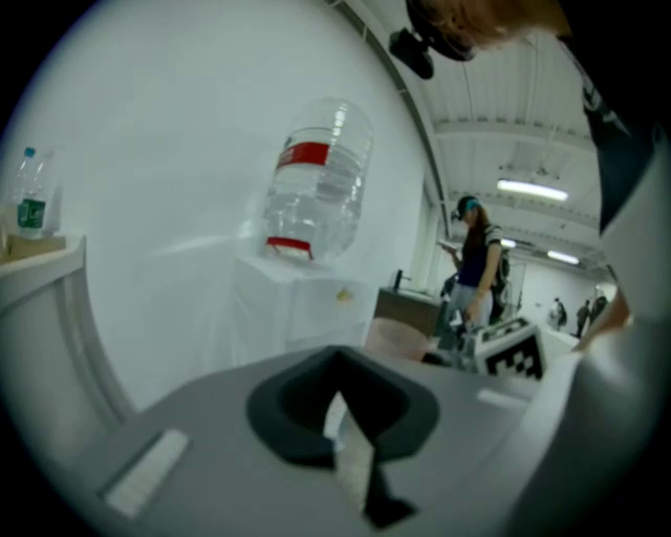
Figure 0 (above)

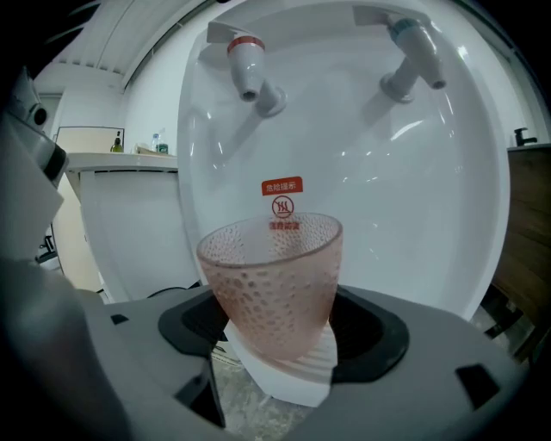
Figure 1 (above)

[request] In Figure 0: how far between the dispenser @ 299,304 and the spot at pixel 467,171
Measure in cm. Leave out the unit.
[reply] 383.3
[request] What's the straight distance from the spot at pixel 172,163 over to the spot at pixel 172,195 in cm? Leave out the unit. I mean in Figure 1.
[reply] 15.1
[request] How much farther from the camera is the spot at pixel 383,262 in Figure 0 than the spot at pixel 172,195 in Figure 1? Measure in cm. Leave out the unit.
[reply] 73.2
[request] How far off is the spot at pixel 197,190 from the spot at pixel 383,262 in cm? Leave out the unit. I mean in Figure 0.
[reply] 119.6
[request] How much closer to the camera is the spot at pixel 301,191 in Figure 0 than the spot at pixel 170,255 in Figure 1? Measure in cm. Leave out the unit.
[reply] 21.5
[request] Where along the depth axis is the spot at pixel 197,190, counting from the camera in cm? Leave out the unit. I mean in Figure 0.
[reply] 31.7
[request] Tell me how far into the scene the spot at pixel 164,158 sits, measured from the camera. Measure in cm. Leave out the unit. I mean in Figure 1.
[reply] 40.3
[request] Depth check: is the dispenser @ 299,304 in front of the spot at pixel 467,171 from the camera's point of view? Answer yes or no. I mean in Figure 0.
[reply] yes
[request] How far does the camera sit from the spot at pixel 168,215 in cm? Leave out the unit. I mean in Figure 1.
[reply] 49.9
